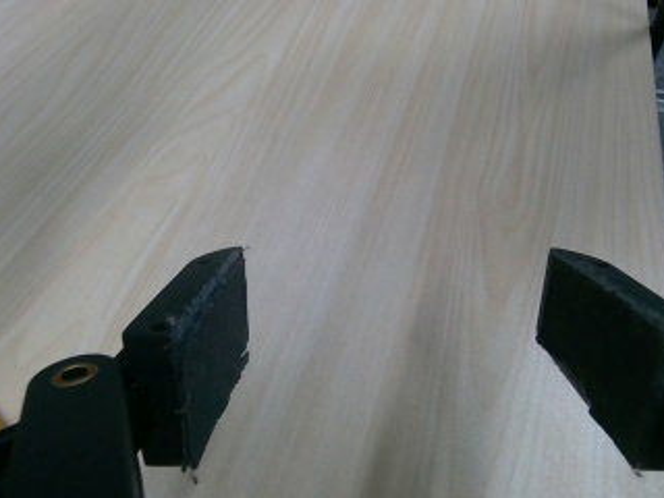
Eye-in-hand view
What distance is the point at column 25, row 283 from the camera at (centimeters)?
21.2 cm
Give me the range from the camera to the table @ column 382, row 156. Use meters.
0.236 m
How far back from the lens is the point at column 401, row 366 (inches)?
6.8 in
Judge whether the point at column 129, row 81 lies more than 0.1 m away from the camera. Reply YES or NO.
YES
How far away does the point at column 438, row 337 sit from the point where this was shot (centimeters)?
17.8 cm
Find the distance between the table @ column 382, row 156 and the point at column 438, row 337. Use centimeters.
10.3 cm
